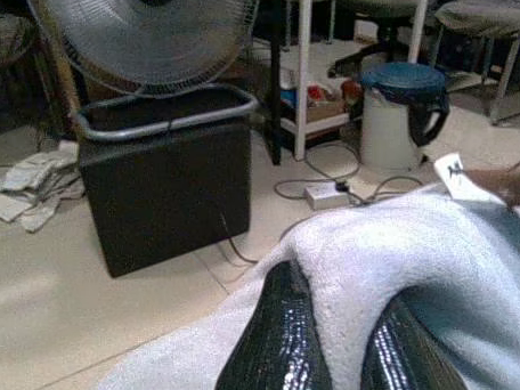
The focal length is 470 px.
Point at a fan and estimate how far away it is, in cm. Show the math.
Location: (152, 30)
Edge pixels: (43, 31), (250, 31)
Size in pixels = 250 − 43 = 207 px
Actual size ≈ 40.8 cm
Depth = focal length × actual size ÷ size in pixels = 470 × 40.8 ÷ 207 = 92.6 cm
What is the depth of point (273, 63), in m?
1.350
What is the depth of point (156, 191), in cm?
100.1
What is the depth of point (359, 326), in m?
0.069
